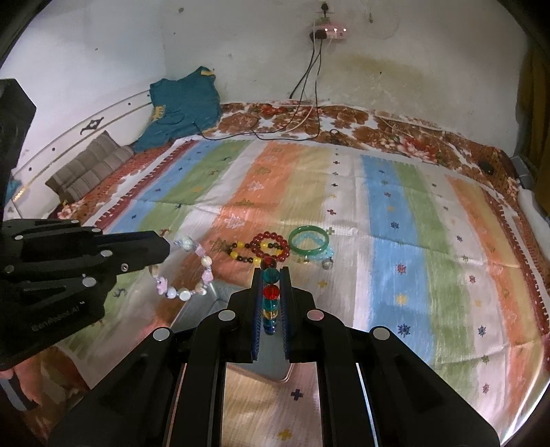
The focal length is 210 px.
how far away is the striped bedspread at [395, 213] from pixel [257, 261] Close to 32.0 cm.
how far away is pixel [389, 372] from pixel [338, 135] Close to 81.6 cm.
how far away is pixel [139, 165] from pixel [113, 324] Close to 62.0 cm.
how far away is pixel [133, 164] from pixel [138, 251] Close to 77.1 cm.
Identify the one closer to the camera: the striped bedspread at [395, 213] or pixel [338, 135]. That's the striped bedspread at [395, 213].
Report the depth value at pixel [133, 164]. That's 66.5 cm.
